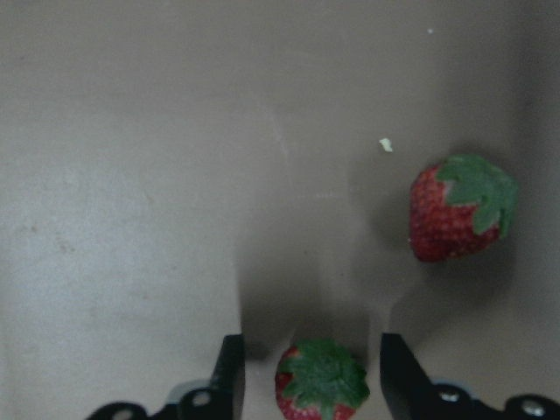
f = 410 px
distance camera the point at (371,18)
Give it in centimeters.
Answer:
14.0 centimeters
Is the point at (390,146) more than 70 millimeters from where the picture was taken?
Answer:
yes
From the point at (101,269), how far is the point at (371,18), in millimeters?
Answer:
133 millimeters
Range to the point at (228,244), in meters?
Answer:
0.152 meters
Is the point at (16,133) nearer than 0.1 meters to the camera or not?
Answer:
no
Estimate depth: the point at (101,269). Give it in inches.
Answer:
6.0 inches
